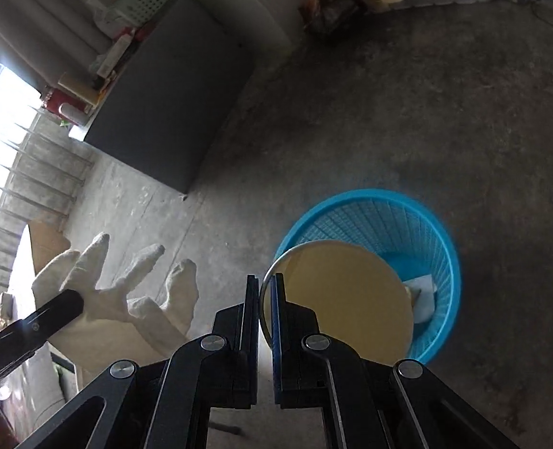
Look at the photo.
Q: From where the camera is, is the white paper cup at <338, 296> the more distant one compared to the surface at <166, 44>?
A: No
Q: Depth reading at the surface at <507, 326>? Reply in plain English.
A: It's roughly 36.4 cm from the lens.
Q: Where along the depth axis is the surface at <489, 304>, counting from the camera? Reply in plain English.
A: Maybe 39.7 cm.
